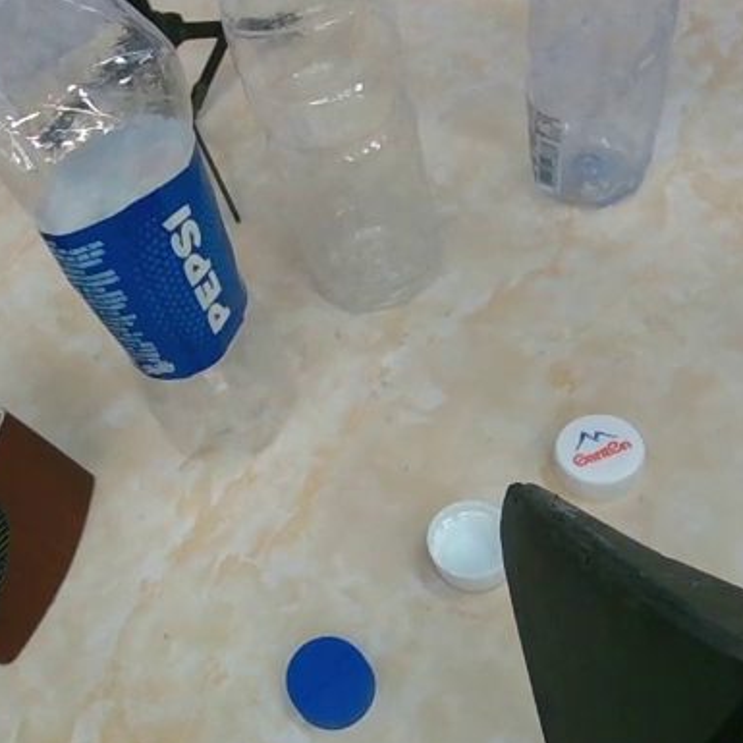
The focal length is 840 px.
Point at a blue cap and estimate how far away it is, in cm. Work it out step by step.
Pixel: (329, 668)
Edge pixels: (304, 644), (356, 721)
Size in the image = sqrt((356 - 304)^2 + (721 - 644)^2) = 93 px
Physical size ≈ 3.1 cm
Depth = focal length * physical size / size in the image = 840 * 3.1 / 93 = 28.0 cm
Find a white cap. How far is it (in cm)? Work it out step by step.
Pixel: (597, 444)
Edge pixels: (554, 458), (643, 458)
Size in the image = 643 - 554 = 89 px
Physical size ≈ 3.1 cm
Depth = focal length * physical size / size in the image = 840 * 3.1 / 89 = 29.3 cm
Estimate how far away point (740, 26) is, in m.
0.439
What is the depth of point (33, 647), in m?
0.345
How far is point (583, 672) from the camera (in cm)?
11.3
